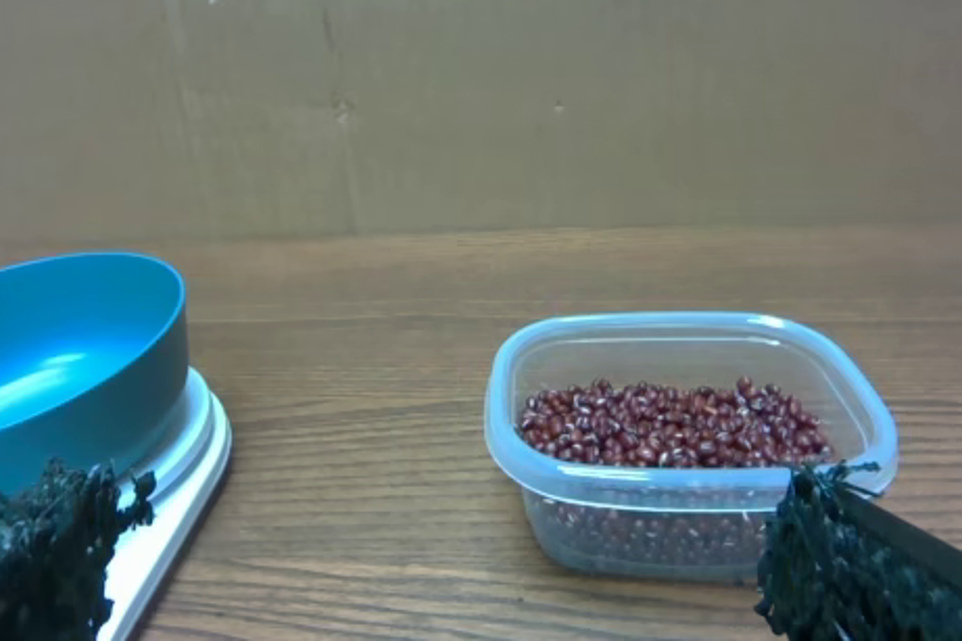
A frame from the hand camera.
Input: Pushing it toward the image centre, which direction does the blue bowl located at (19, 370) go: right or left?
Output: right
Input: Say the blue bowl located at (19, 370) is blown leftward. Does it drift toward the middle or the edge of the image?
Output: the edge
Input: If this photo were printed as a transparency, would the white scale located at (190, 460) appear on the left or right when viewed face-up?
Output: left
